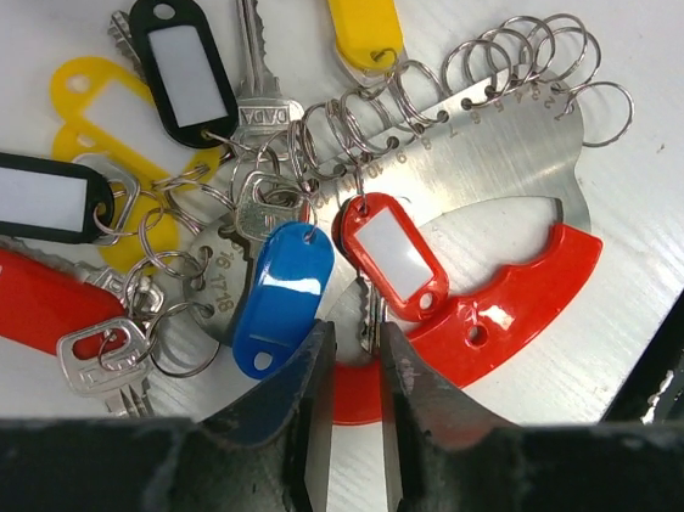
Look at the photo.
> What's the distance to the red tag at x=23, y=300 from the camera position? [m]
0.128 m
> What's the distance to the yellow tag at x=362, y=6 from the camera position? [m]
0.146 m
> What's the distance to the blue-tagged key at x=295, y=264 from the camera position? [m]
0.141 m
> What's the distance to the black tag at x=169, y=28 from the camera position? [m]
0.137 m
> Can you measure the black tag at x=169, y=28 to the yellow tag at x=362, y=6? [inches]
2.3 in
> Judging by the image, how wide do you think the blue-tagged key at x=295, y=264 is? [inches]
0.8 in
